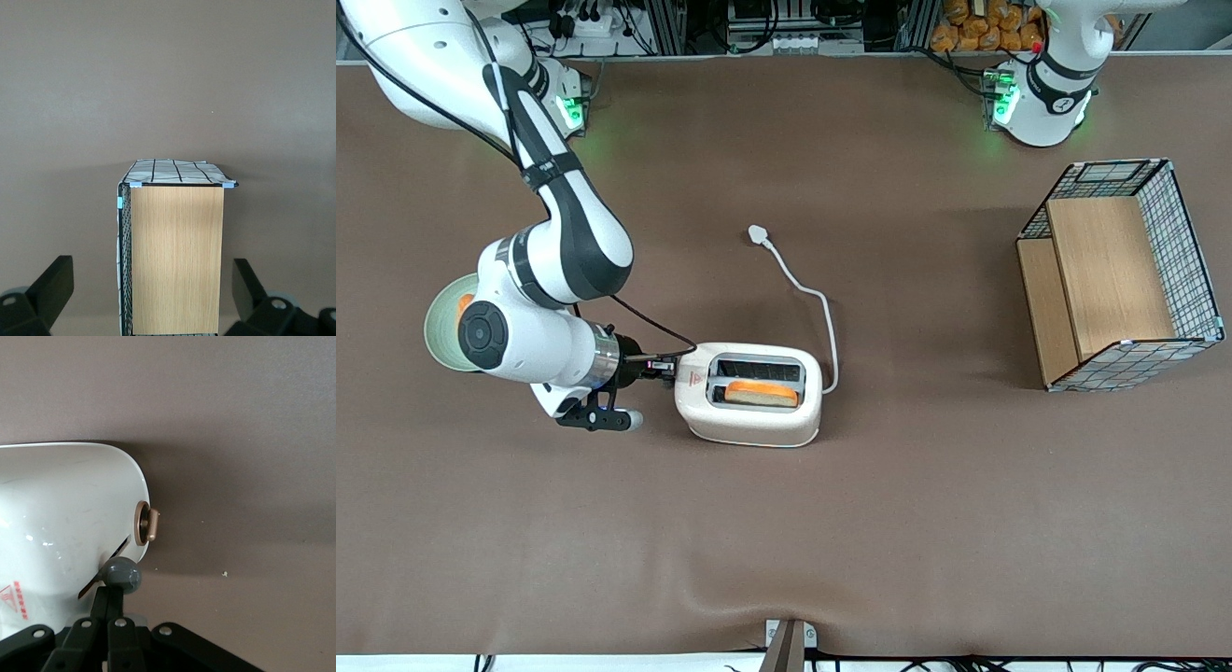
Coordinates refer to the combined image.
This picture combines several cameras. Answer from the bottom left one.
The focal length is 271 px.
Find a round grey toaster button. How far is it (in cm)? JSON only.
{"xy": [121, 576], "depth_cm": 15.0}
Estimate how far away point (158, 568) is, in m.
0.297
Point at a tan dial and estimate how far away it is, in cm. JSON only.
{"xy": [147, 524], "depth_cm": 23.7}
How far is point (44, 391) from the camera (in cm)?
27.7
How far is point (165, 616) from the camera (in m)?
0.314
